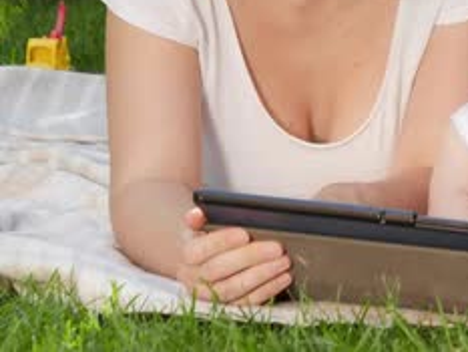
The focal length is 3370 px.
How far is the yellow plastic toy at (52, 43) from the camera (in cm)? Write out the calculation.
Opposite edges: (61, 0), (61, 70)
Actual size ≈ 18.0 cm
Apparent size = 70 − 0 = 70 px
Distance from the camera = focal length × actual size / apparent size = 3370 × 18.0 / 70 = 866.6 cm
